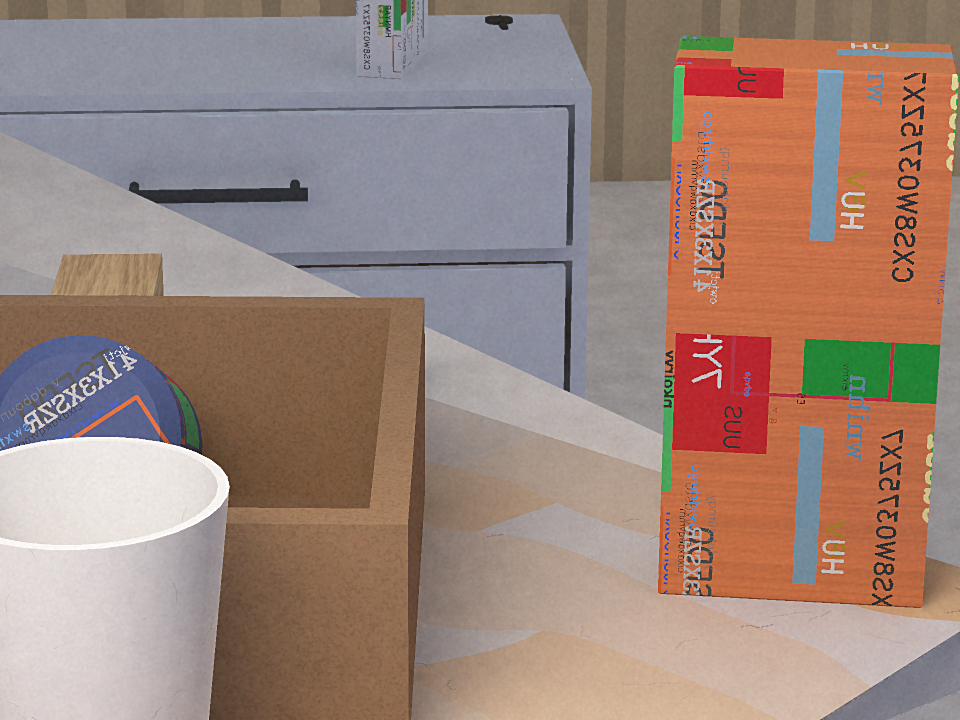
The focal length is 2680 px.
Question: How much distance separates the camera from the box near (804, 317)?
Answer: 85.5 cm

Question: Could you estimate how much farther the point at (126, 265) is from the camera than the point at (140, 567)?
Answer: 37.5 cm

Question: What's the range from the camera to the point at (165, 364)?
Answer: 94.7 cm

Question: Say which is nearer to the lens: the point at (271, 15) or the point at (186, 439).
Answer: The point at (186, 439)

Question: Looking at this photo, what's the depth of the point at (437, 359)?
Answer: 111.0 cm

Question: Depth to the point at (346, 690), please.
Answer: 78.0 cm

Question: Please compute the straight-line distance between the box near (804, 317) and the point at (140, 567).
Answer: 26.8 cm

